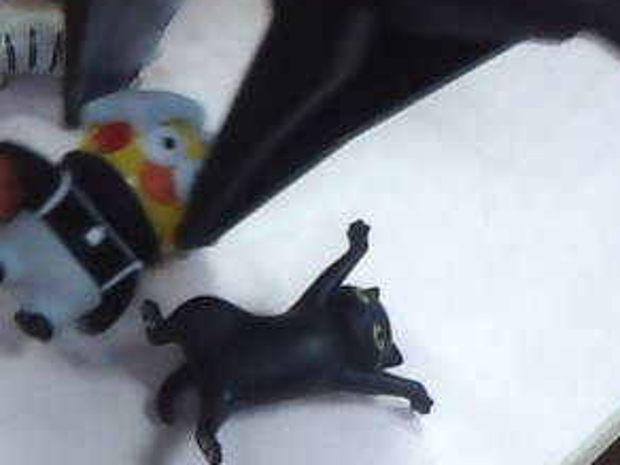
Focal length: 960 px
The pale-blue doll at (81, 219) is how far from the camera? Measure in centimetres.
Somewhere near 19.5 cm.
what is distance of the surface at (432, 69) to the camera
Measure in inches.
I'd say 7.2 in.
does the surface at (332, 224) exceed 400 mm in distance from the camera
no
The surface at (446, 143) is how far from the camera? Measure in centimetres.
Estimated at 27.1 cm.
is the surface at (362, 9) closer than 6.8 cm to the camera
no
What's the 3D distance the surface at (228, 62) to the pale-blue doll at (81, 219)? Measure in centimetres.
Looks like 10.3 cm.
